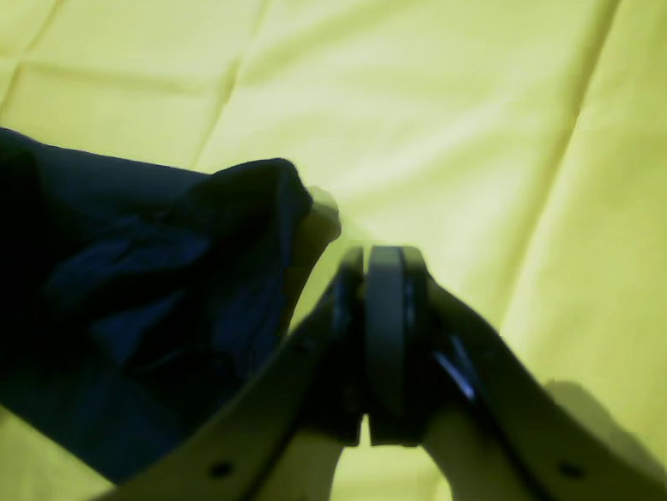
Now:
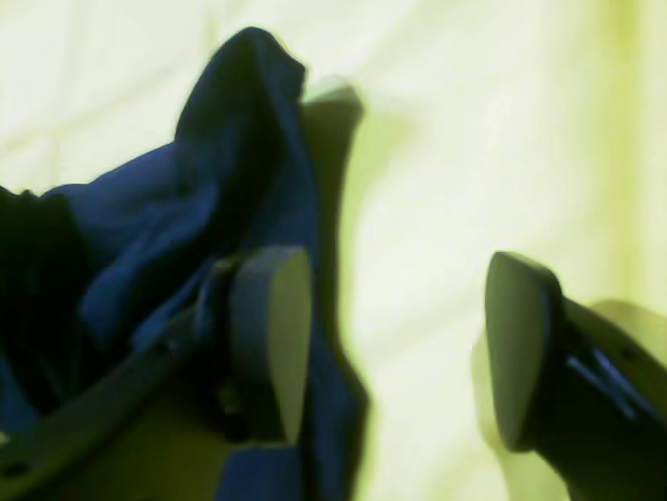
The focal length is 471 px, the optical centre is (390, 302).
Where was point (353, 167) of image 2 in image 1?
[317, 269]
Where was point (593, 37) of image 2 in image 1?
[495, 266]
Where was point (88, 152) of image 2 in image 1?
[63, 115]
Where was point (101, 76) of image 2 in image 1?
[95, 44]
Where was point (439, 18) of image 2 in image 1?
[410, 193]
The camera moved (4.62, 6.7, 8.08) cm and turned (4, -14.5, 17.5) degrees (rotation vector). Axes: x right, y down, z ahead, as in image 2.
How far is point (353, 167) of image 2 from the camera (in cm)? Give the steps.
Same point in image 1: (317, 269)
Lens distortion: small
Corrected for the turn = (317, 269) rotated by (-4, 14.5, -17.5) degrees = (434, 307)
Parallax in y = 307 − 167 = 140 px
Pixels from centre = 307 − 302 = 5 px
Depth = (focal length × move down − pixels from centre × move ahead) ÷ parallax = (471 × 6.7 − 5 × 8.08) ÷ 140 = (3155.7 − 40.4) ÷ 140 = 3115.3 ÷ 140 = 22.3 cm
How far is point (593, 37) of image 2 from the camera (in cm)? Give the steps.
Same point in image 1: (495, 266)
Lens distortion: small
Corrected for the turn = (495, 266) rotated by (-4, 14.5, -17.5) degrees = (615, 245)
Parallax in y = 245 − 37 = 208 px
Pixels from centre = 245 − 302 = -57 px
Depth = (focal length × move down − pixels from centre × move ahead) ÷ parallax = (471 × 6.7 − (-57) × 8.08) ÷ 208 = (3155.7 − (-460.56)) ÷ 208 = 3616.26 ÷ 208 = 17.4 cm
